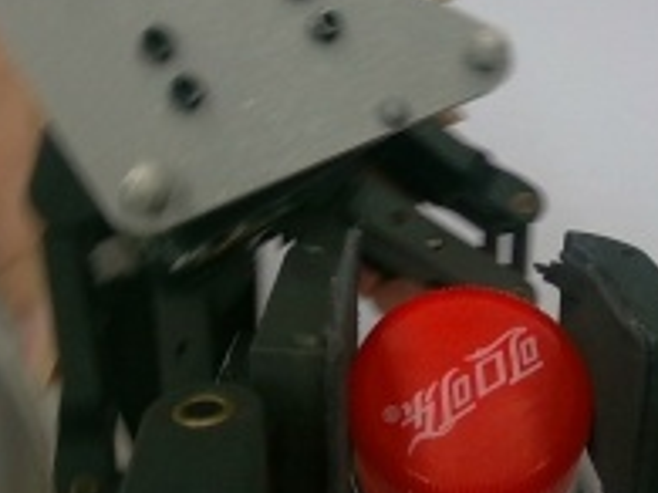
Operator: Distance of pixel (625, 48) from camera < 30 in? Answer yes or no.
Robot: Yes
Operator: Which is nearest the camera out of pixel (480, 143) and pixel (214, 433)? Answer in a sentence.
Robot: It looks like pixel (214, 433) is nearer.
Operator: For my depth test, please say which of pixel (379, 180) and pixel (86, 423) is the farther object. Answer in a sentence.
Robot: My answer is pixel (379, 180).
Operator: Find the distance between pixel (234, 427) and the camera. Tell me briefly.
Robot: Looks like 2.7 in.
